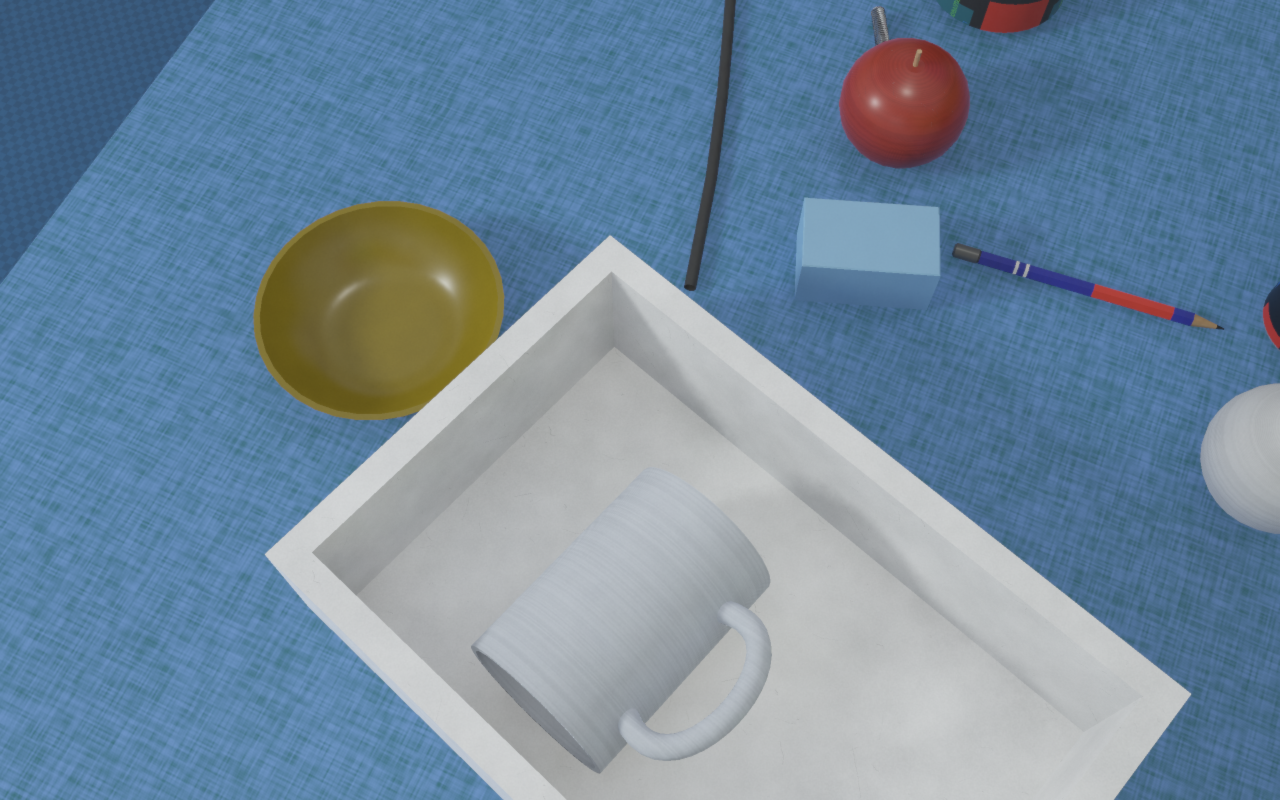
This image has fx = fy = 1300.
The camera is separated from the pencil at pixel column 1081, row 287 by 64.4 cm.
The camera is separated from the bowl at pixel column 377, row 309 by 64.1 cm.
The camera is separated from pixel column 1193, row 107 by 69.8 cm.
The camera is separated from the mug at pixel column 634, row 625 by 50.4 cm.
The camera is separated from the block at pixel column 867, row 253 by 62.0 cm.
The camera is separated from pixel column 611, row 652 by 50.0 cm.
